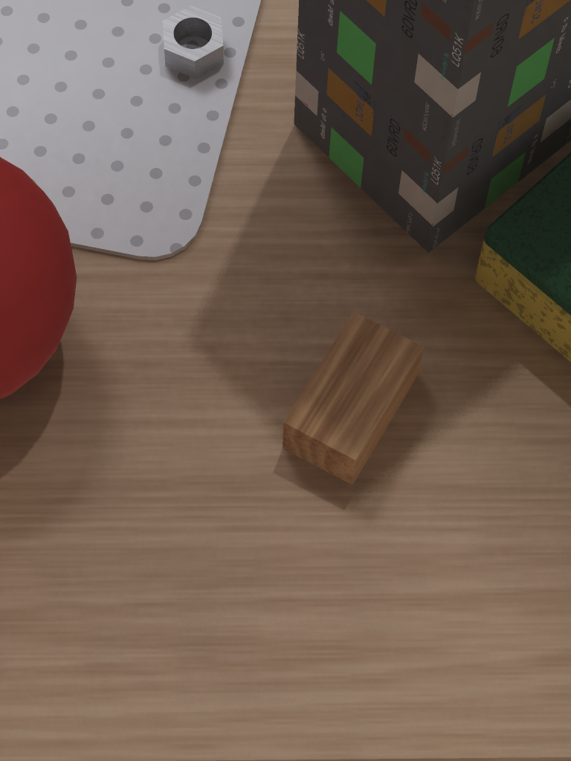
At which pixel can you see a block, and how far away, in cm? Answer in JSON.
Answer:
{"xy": [352, 397], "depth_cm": 53.1}

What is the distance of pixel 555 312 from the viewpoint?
54.2 cm

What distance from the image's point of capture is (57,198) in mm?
578

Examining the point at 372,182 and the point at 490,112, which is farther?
the point at 372,182

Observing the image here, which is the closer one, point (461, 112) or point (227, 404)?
point (461, 112)

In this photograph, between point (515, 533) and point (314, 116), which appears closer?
point (515, 533)

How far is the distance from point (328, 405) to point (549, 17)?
0.414ft

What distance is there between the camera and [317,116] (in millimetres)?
574

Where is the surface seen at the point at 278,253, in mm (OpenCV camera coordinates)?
(-2, -40, 573)

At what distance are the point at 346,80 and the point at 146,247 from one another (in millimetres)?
83

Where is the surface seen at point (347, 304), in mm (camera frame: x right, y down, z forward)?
(19, -24, 565)

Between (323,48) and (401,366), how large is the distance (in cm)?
9.7

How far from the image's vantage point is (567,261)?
0.538m

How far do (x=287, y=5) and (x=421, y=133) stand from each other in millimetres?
111

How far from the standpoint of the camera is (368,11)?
0.505 meters

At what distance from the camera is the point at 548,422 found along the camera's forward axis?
549 millimetres

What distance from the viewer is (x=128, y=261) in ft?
1.872

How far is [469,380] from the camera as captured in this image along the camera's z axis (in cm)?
55.5
